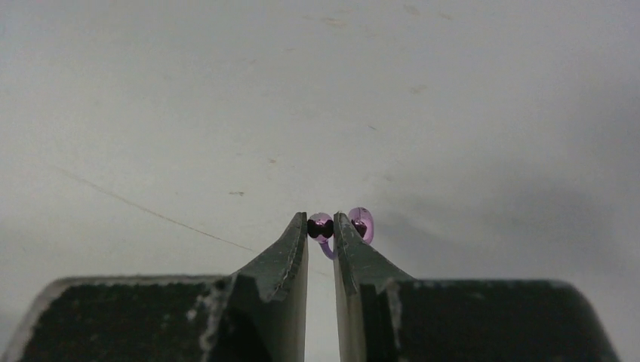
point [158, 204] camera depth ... 17.7 cm
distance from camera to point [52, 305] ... 3.4 cm
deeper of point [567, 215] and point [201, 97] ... point [567, 215]
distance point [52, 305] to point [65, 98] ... 16.4 cm
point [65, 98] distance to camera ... 15.5 cm
